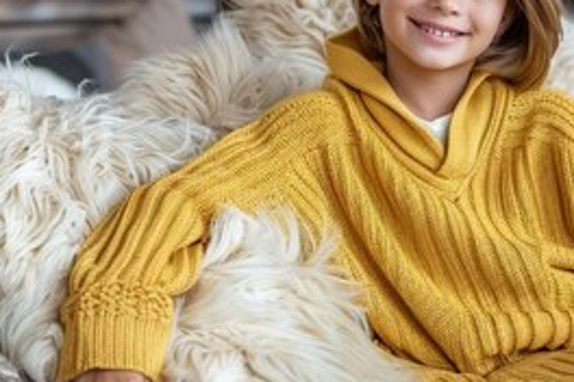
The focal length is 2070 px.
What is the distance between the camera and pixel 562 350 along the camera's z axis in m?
2.22

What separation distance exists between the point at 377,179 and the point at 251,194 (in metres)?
0.14

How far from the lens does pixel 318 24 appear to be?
8.46ft

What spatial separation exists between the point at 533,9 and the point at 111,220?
0.51m

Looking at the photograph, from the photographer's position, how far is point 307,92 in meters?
2.35

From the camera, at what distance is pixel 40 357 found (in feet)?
6.85

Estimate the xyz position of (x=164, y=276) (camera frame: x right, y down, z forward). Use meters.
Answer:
(-0.12, 0.09, 2.11)

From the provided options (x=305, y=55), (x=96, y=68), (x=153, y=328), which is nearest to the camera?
(x=153, y=328)

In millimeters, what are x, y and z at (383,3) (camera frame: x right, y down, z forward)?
(106, -207, 2276)

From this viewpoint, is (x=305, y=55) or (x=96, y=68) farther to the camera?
(x=96, y=68)

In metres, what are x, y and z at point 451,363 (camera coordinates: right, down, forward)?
(0.18, 0.19, 2.24)

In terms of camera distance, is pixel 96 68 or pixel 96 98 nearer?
pixel 96 98

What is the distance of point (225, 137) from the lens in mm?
2280

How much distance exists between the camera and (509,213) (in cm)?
228

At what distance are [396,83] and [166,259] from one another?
368mm

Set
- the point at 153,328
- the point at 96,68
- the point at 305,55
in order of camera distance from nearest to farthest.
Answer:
1. the point at 153,328
2. the point at 305,55
3. the point at 96,68

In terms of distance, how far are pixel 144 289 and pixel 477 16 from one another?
18.8 inches

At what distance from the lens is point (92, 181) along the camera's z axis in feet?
7.27

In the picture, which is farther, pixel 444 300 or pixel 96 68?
pixel 96 68

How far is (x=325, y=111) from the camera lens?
2.29m

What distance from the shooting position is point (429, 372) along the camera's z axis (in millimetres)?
2209

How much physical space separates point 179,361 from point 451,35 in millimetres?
473

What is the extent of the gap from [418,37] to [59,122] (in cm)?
40
